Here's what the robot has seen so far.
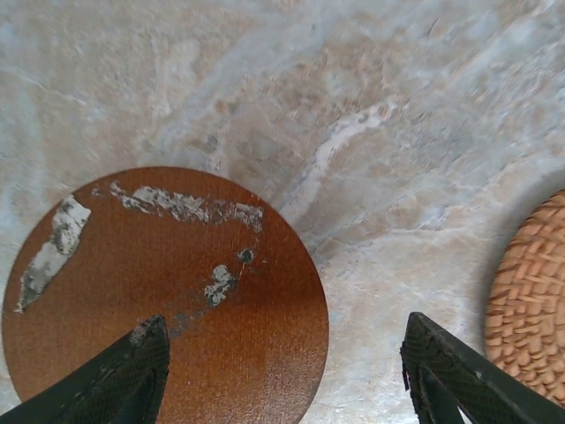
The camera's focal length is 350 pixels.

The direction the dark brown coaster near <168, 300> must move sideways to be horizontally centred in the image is right.
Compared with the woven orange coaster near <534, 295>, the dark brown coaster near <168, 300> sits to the left in the photo.
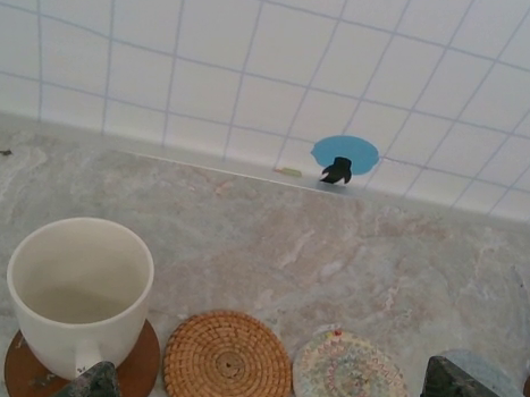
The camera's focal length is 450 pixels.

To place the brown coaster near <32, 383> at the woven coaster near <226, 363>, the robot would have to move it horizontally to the right in the image.
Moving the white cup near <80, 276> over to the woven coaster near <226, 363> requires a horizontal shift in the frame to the right.
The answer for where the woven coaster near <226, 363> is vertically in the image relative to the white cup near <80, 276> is down.
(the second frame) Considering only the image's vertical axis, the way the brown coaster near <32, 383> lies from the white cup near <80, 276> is down.
